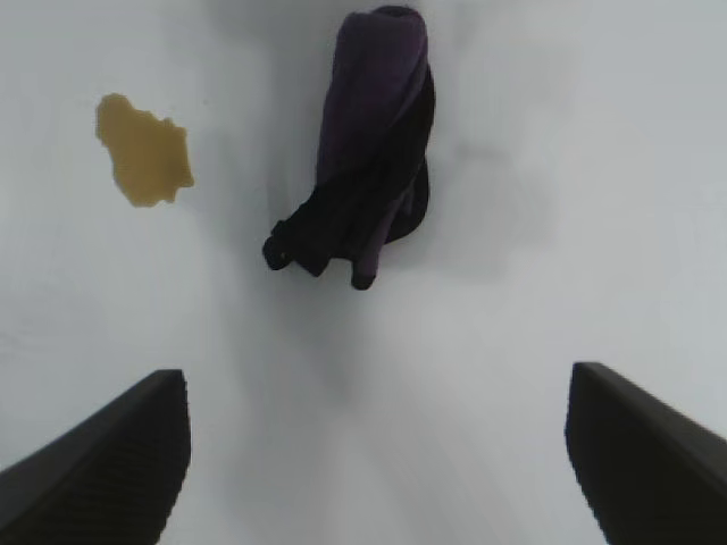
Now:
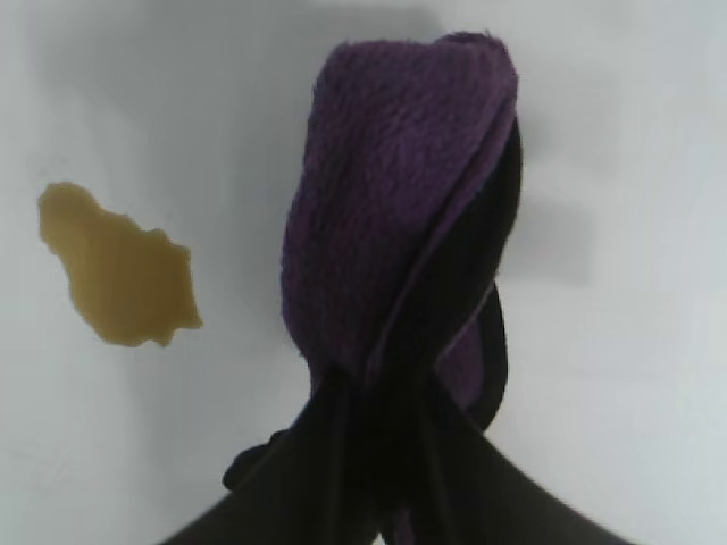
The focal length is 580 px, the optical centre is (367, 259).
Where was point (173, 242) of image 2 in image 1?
[176, 126]
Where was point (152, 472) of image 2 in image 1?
[163, 300]
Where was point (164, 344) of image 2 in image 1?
[169, 202]
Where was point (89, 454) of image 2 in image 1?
[122, 292]
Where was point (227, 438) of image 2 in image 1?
[211, 267]
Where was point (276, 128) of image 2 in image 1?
[237, 41]
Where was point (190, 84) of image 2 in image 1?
[186, 19]
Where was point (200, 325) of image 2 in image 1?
[193, 183]
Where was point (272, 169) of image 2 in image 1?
[235, 68]
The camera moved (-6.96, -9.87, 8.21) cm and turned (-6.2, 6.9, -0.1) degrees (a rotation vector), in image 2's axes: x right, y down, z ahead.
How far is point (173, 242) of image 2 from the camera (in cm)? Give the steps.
In image 1: (176, 126)
Lens distortion: small
Without the rotation = (176, 126) rotated by (6.2, -6.9, 0.1) degrees = (87, 49)
Parallax in y = 49 - 242 = -193 px
Pixels from centre = 49 - 259 = -210 px
Depth = (focal length · move down - pixels from centre · move ahead) / parallax = (580 · (-9.87) - (-210) · 8.21) / (-193) = (-5724.6 - (-1724.1)) / (-193) = -4000.5 / (-193) = 20.7 cm
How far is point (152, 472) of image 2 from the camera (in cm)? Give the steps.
In image 1: (163, 300)
Lens distortion: small
Without the rotation = (163, 300) rotated by (6.2, -6.9, 0.1) degrees = (81, 237)
Parallax in y = 237 - 472 = -235 px
Pixels from centre = 237 - 259 = -22 px
Depth = (focal length · move down - pixels from centre · move ahead) / parallax = (580 · (-9.87) - (-22) · 8.21) / (-235) = (-5724.6 - (-180.62)) / (-235) = -5543.98 / (-235) = 23.6 cm
